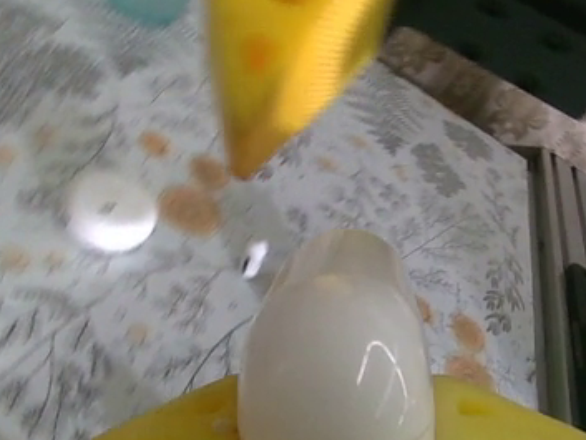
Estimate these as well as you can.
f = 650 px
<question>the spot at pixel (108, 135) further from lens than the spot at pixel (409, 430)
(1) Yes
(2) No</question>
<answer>(1) Yes</answer>
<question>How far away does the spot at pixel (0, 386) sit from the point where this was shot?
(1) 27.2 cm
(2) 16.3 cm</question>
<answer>(1) 27.2 cm</answer>
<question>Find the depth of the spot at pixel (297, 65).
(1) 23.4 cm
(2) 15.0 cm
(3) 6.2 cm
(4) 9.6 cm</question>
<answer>(4) 9.6 cm</answer>
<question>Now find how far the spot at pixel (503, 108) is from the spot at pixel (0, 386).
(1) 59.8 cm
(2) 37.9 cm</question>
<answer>(1) 59.8 cm</answer>
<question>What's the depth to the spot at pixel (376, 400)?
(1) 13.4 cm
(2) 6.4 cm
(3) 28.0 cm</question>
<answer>(2) 6.4 cm</answer>
